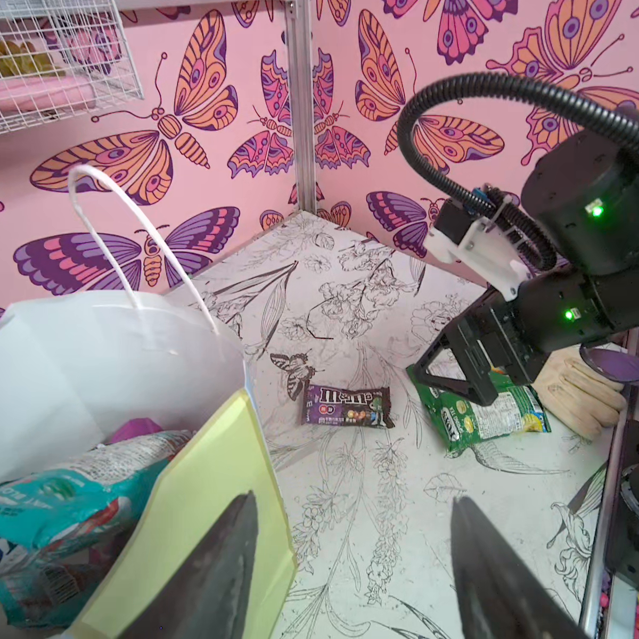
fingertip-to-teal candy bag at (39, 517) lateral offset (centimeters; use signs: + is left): +14.1
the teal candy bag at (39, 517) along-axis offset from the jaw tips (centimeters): 4.2
